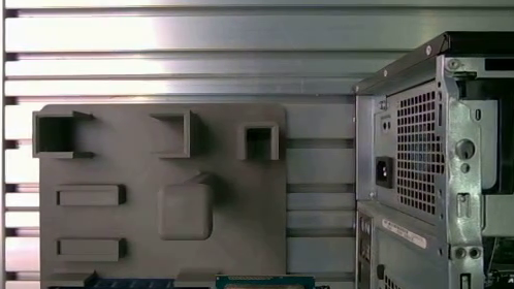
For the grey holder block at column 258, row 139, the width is 0.033 m.
